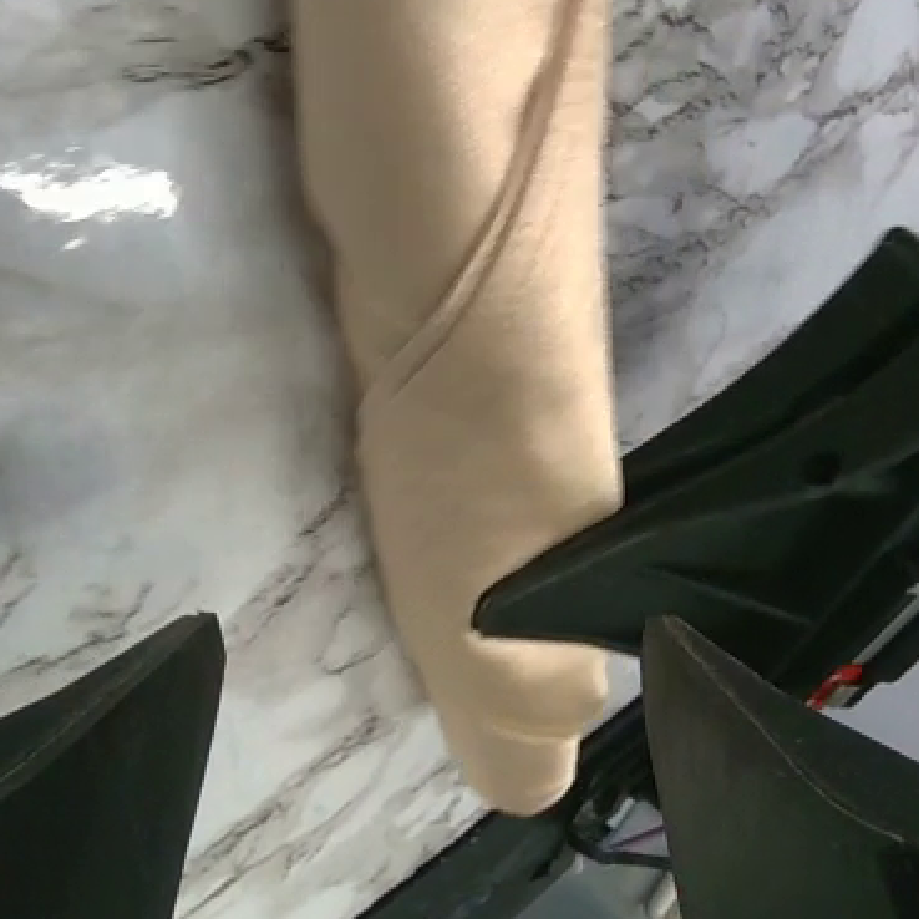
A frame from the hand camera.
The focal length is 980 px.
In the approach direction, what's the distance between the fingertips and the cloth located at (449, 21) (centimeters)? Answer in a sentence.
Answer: The forward distance from the fingertips along the gripper's pointing direction to the cloth located at (449, 21) is 5.6 cm.
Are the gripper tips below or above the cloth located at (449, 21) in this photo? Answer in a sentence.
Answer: In the photo, the gripper tips are below the cloth located at (449, 21).
